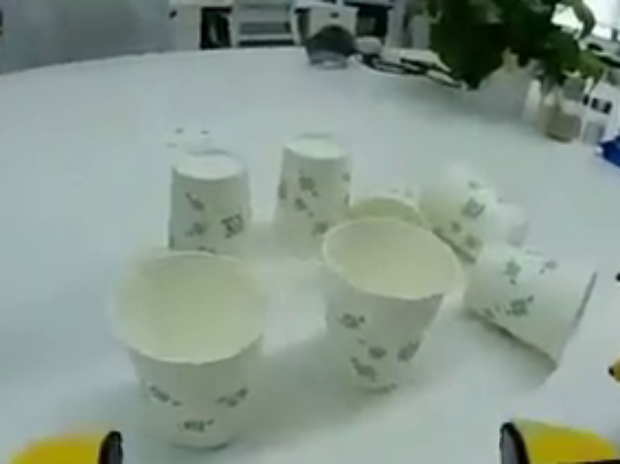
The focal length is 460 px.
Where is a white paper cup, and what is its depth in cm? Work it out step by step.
Pixel: (312, 195)
Edges: (278, 188), (346, 196)
Size in the image = sqrt((346 - 278)^2 + (196 - 188)^2) = 68 px
Physical size ≈ 5.3 cm
Distance from the camera = focal length * physical size / size in the image = 460 * 5.3 / 68 = 35.9 cm
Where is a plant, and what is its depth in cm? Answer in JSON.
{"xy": [487, 20], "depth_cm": 70.3}
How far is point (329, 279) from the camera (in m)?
0.241
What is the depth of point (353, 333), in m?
0.246
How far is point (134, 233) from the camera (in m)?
0.387
